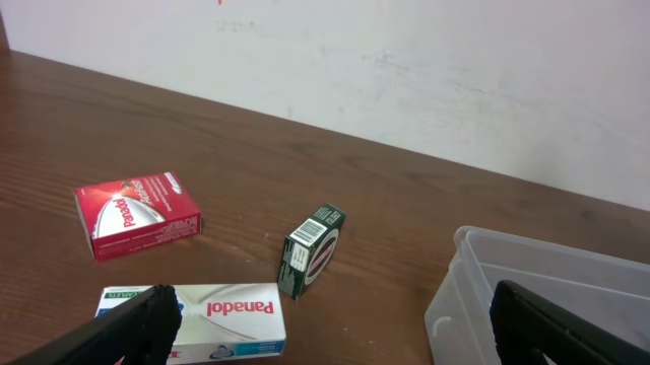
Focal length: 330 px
Measured directly from the gripper's fingertips, is the container located at (596, 284) more than 600 mm away? True or false? false
Can you tell me if the red box located at (138, 212) is right or left of the small green box located at (310, 243) in this shot? left
Which sideways direction is toward the white box located at (234, 320) for the gripper, left or right? left
